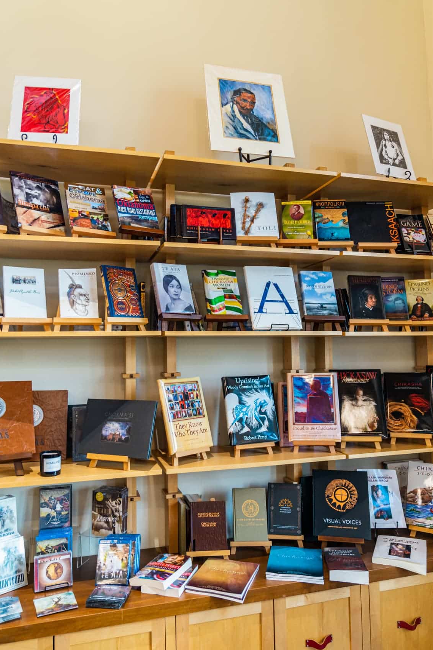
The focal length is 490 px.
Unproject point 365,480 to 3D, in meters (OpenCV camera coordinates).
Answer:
(0.71, 0.75, 2.36)

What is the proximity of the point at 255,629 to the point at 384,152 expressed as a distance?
2338mm

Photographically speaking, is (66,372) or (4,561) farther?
(66,372)

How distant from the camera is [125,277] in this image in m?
2.22

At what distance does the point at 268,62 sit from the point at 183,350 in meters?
1.69

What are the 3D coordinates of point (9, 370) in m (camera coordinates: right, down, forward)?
(-0.94, 0.20, 2.22)

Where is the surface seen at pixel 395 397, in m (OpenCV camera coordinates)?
(0.93, 0.38, 2.56)

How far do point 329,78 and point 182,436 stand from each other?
2.21 metres

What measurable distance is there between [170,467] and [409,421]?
1.26 m

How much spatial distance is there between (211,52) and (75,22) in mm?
711

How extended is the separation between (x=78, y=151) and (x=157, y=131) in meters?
0.62

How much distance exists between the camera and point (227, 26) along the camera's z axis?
268 cm

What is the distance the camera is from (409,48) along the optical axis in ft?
10.0

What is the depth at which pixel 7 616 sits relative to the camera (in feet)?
5.59

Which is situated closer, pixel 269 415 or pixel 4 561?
pixel 4 561

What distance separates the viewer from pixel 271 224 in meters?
2.40

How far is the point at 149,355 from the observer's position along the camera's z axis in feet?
7.90

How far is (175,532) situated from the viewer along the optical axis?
2257mm

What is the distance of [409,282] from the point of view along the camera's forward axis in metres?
2.68

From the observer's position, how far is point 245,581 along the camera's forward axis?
1.94 meters

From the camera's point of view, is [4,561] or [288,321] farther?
[288,321]
